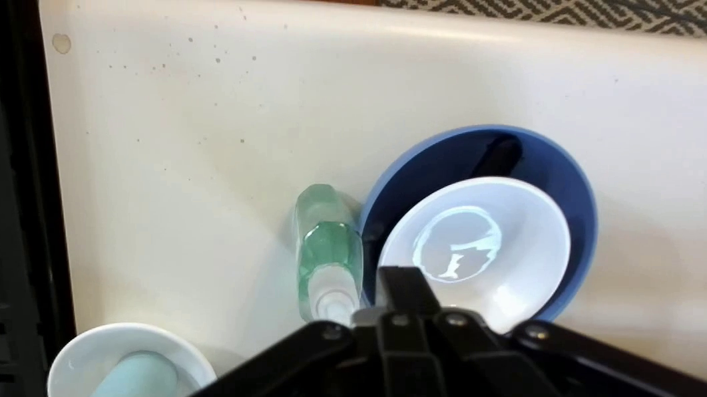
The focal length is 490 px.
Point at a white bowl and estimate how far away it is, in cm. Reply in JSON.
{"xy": [482, 235], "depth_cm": 36.5}
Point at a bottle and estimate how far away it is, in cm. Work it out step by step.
Pixel: (325, 231)
Endpoints: (297, 256), (361, 253)
Size in pixels = sqrt((361 - 297)^2 + (256 - 253)^2) = 64 px
True size: about 4.0 cm
Depth = focal length * true size / size in pixels = 490 * 4.0 / 64 = 30.6 cm
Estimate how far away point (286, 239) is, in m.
0.400
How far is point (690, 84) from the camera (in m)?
0.372
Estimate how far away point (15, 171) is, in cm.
34.7
